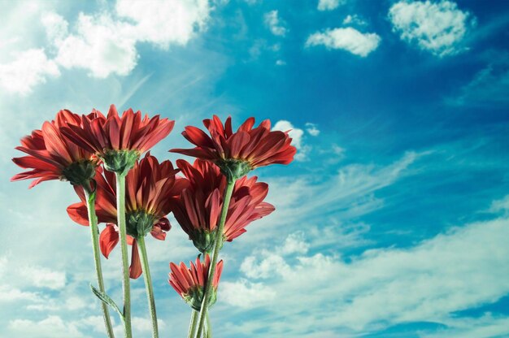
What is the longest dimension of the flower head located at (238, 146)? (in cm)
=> 6cm
